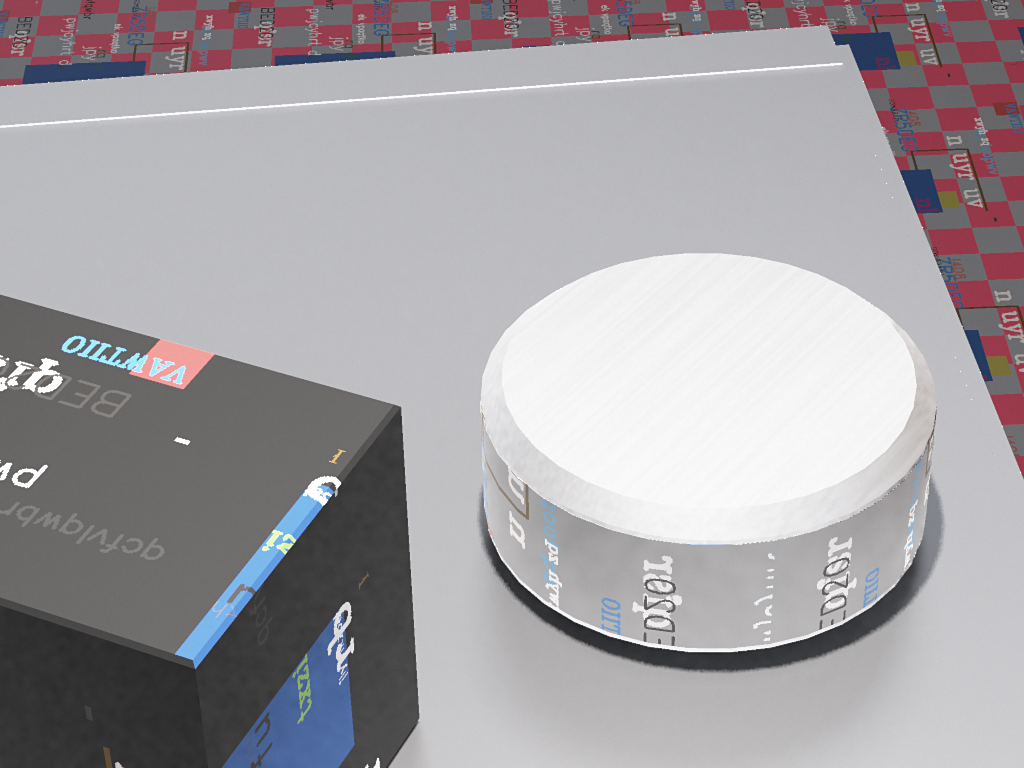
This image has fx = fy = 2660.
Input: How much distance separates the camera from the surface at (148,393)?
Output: I'd say 43.3 cm.
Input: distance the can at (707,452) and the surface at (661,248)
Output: Roughly 11.8 cm.
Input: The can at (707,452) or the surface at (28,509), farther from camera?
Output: the can at (707,452)
